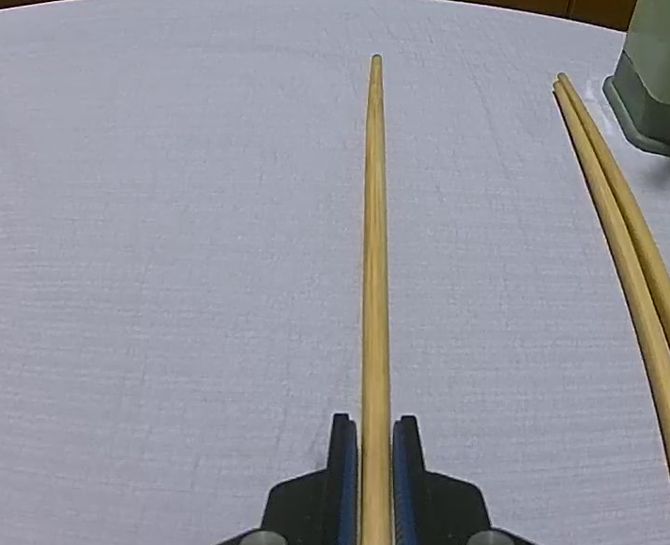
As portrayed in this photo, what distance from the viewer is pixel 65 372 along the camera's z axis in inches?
5.70

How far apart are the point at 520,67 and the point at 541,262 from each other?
13.4 cm

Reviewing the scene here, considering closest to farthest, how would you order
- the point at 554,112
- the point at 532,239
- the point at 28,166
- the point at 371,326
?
the point at 371,326 → the point at 532,239 → the point at 28,166 → the point at 554,112

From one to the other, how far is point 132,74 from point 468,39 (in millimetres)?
169

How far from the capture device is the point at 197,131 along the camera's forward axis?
21.6 centimetres

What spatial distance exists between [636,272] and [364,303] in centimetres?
9.1

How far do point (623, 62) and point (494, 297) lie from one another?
156 millimetres

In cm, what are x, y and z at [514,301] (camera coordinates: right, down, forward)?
(5.3, 0.8, 16.5)

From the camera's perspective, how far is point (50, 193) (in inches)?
7.58

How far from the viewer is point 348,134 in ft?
0.708

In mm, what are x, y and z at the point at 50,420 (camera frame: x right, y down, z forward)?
(-76, 38, 135)

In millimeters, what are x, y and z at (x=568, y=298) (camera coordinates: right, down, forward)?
(71, 8, 166)

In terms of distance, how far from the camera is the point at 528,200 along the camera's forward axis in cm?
19.5

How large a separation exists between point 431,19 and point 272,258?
194 millimetres

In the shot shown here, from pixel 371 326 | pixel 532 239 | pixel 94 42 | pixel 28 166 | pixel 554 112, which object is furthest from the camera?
pixel 94 42

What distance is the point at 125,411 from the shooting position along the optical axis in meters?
0.138

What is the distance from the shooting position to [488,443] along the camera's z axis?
0.134 m

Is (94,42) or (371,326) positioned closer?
(371,326)

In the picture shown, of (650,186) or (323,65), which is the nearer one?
(650,186)

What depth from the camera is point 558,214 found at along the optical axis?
0.191m

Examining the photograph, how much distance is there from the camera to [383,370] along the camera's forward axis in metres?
0.145

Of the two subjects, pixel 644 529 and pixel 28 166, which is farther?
pixel 28 166

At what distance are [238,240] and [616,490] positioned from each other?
13.1 cm
